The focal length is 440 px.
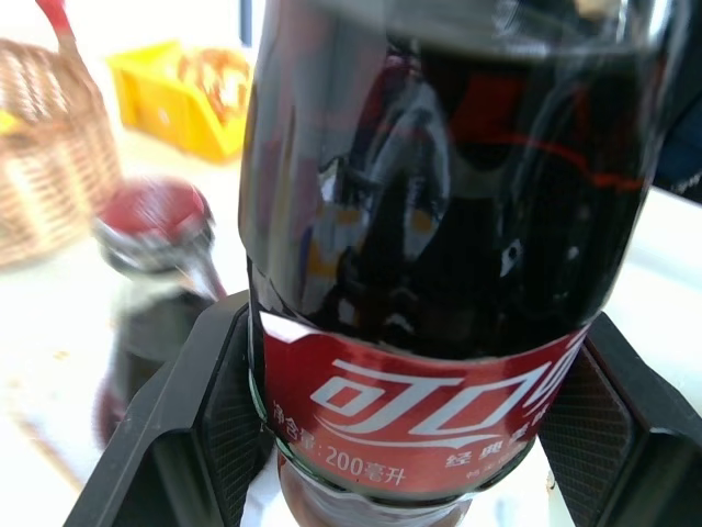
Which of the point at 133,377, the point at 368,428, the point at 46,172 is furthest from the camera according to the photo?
the point at 46,172

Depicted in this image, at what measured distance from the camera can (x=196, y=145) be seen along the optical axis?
46.8cm

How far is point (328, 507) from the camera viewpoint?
0.254ft

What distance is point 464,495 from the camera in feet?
0.222

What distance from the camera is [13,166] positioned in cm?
29.1

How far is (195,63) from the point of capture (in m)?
0.479

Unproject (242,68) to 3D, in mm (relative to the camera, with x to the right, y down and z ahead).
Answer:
(-122, -221, 482)

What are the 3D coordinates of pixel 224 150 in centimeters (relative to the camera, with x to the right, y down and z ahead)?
(-13.4, -12.1, 45.5)

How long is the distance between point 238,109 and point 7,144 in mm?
232

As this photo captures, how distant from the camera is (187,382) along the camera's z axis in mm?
63

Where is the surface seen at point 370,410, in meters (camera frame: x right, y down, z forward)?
(0.002, 0.019, 0.057)

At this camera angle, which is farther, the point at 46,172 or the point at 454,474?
the point at 46,172

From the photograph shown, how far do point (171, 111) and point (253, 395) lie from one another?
1.503 ft

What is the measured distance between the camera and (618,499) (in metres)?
0.061

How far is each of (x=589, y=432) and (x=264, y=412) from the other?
51mm

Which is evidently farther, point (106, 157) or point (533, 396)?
point (106, 157)

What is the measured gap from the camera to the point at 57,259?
34.5cm

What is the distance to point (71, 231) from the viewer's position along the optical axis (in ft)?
1.132

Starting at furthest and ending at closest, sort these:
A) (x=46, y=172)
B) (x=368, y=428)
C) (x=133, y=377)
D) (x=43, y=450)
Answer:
(x=46, y=172) > (x=43, y=450) > (x=133, y=377) > (x=368, y=428)

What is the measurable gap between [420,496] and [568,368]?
31 millimetres

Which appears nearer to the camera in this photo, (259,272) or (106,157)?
(259,272)

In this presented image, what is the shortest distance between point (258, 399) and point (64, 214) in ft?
1.120

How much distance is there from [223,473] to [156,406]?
1.4 cm
